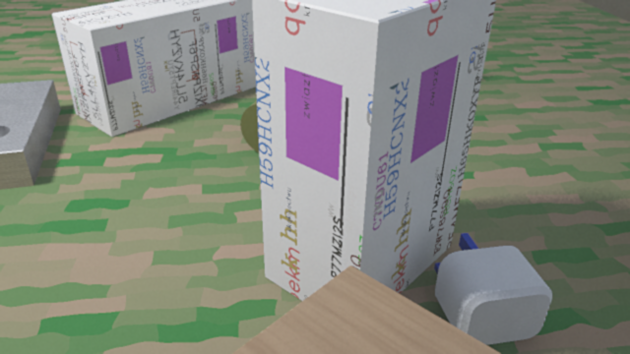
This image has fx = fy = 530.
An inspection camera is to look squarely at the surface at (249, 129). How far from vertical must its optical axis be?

~90 degrees.

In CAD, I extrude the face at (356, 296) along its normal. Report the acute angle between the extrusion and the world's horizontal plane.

~90 degrees.

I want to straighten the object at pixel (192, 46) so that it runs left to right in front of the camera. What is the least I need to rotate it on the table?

~47 degrees.

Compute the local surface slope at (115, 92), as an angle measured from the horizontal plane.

~90 degrees.

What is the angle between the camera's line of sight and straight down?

~59 degrees.

